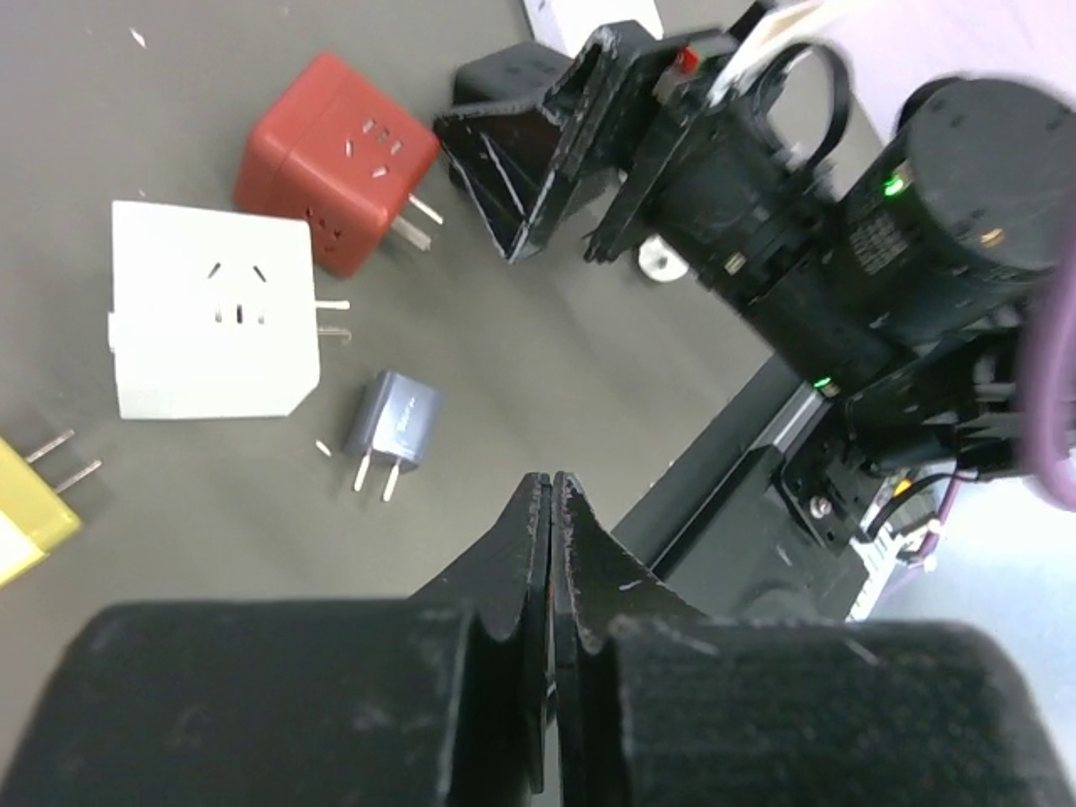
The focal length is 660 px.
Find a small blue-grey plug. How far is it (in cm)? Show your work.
Position in the image: (389, 422)
Edge pixels: (355, 423), (426, 450)
Span in the image = √((426 - 355)² + (450 - 423)²) = 76 px
Actual span ≈ 3.1 cm
Distance = focal length × actual span / span in the image = 660 × 3.1 / 76 = 26.9 cm
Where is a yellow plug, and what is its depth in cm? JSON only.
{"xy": [26, 506], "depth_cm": 19.6}
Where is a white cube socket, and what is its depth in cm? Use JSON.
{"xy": [212, 310], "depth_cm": 20.6}
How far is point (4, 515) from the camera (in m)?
0.192
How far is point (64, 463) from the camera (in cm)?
22.5
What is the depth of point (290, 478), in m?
0.263
